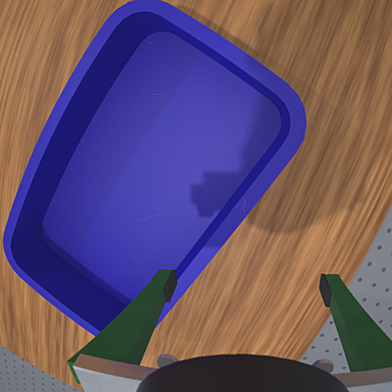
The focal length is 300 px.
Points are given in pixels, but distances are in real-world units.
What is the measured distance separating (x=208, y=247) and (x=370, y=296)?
0.452ft

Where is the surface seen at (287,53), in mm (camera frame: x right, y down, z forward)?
(53, -85, 159)

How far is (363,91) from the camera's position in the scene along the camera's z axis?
0.156m

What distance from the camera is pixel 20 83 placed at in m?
0.191

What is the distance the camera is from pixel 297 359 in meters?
0.211

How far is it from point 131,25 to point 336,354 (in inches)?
10.94

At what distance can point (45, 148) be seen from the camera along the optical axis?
15.4cm

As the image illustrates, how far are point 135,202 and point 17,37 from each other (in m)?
0.160

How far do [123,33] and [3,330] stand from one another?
0.312 m

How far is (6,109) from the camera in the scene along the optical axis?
7.79 inches

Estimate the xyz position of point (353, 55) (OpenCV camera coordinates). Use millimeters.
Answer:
(93, -87, 152)

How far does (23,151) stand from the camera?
0.203 meters

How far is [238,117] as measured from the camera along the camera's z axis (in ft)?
0.560

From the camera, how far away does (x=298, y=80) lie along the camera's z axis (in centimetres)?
16.2

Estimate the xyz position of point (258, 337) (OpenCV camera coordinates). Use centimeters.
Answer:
(4.5, 10.8, 21.0)

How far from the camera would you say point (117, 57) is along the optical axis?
0.157 metres
